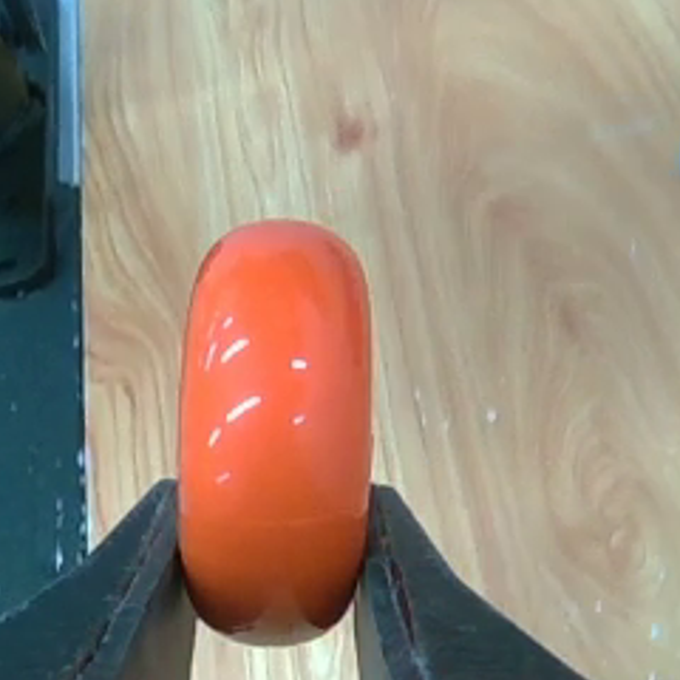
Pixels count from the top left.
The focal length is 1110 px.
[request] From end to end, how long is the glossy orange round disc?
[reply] 0.046 meters
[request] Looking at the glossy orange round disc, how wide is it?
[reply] 0.020 meters
